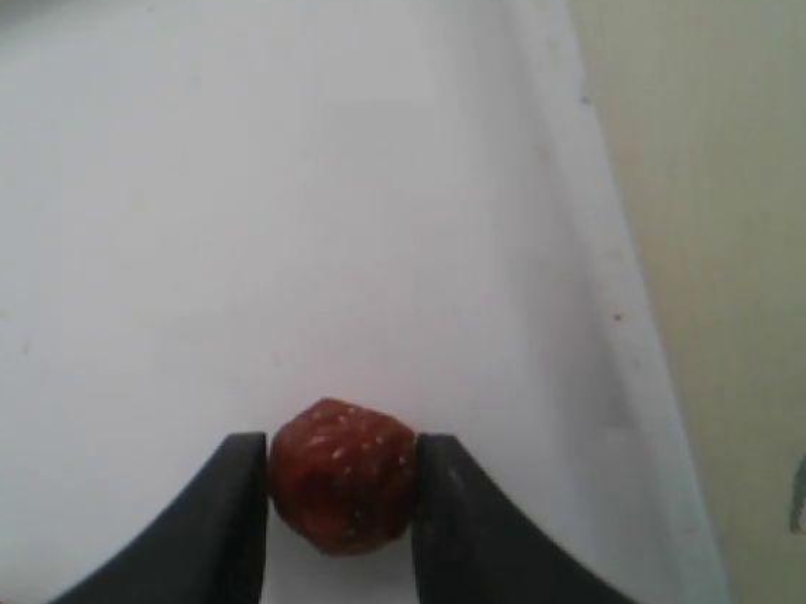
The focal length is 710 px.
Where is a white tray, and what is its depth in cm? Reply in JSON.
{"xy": [167, 196], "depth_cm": 12.8}
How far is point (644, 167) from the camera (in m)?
0.115
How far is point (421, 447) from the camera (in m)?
0.111
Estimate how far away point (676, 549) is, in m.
0.125
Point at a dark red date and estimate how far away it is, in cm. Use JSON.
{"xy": [344, 474], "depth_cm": 11.3}
